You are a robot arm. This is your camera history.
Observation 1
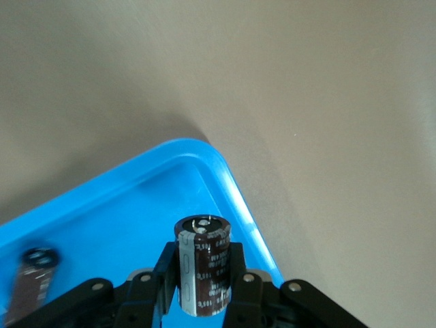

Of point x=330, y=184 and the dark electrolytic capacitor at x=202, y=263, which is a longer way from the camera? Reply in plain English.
Farther: point x=330, y=184
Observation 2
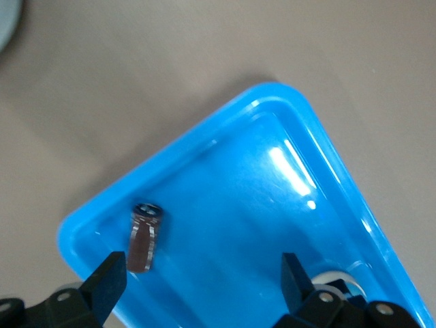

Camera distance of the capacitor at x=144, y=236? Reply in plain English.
Looks like 24.4 cm.
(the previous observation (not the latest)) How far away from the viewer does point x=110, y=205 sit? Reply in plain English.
It's roughly 22.9 cm from the lens.
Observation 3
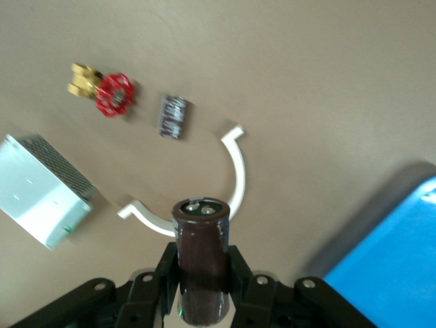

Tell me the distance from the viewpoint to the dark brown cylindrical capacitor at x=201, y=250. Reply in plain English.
Somewhere near 12.5 cm.
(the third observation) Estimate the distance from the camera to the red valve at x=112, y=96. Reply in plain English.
Somewhere near 29.1 cm.
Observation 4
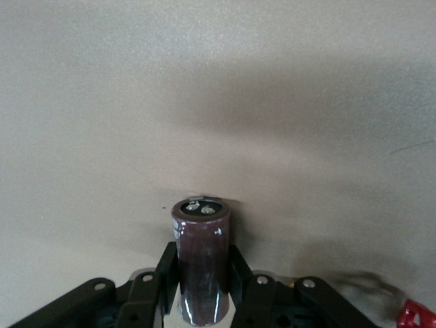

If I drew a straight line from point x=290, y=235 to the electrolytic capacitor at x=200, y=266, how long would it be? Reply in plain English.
About 5.3 cm.
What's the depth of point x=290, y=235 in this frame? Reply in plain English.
It's roughly 14.6 cm from the lens.
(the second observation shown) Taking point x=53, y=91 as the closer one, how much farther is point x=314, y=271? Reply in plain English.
Something like 4.6 cm.
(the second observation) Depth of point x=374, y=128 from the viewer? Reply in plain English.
The camera is 24.9 cm from point x=374, y=128.
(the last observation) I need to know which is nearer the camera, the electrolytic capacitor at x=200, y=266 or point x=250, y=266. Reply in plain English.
The electrolytic capacitor at x=200, y=266.
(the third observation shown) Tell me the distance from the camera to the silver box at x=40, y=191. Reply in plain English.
Somewhere near 33.4 cm.
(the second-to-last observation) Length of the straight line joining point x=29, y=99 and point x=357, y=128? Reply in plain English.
It's about 41.7 cm.
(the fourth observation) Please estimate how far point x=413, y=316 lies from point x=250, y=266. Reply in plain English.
Straight line: 8.9 cm.
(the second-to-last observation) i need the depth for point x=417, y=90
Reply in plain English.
Maybe 29.9 cm.
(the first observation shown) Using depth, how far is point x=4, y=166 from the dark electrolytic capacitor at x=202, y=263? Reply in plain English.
I'd say 19.2 cm.
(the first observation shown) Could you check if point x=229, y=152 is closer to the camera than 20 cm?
No.
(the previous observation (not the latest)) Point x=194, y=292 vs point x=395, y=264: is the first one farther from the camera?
No.
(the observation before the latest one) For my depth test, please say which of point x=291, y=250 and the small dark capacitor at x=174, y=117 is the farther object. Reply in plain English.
That would be point x=291, y=250.
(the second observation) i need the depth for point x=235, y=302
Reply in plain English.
29.3 cm from the camera.
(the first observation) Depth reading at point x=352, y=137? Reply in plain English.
Close to 25.4 cm.
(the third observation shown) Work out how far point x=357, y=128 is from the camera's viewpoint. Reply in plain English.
Maybe 31.6 cm.
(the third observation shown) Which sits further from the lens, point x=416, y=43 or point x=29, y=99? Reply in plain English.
The more distant is point x=29, y=99.
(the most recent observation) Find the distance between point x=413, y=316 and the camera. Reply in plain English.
I'd say 13.9 cm.
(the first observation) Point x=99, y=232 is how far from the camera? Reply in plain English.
Its depth is about 23.2 cm.
